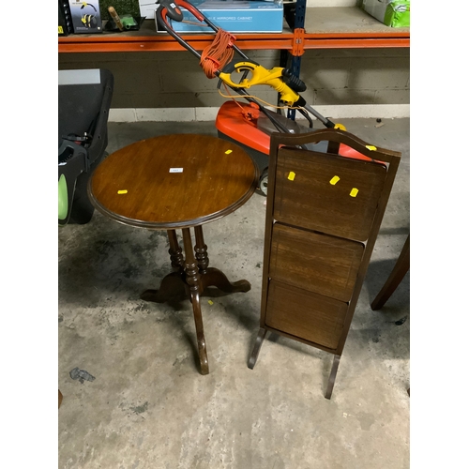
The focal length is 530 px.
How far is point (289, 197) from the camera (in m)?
1.630
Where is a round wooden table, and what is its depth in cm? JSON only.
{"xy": [178, 204], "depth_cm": 171.0}
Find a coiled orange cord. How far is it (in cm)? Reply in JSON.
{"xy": [218, 52], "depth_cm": 242.1}
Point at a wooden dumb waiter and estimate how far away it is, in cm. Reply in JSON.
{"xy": [321, 236], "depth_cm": 166.4}
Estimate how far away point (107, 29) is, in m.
2.591
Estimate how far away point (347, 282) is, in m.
1.718
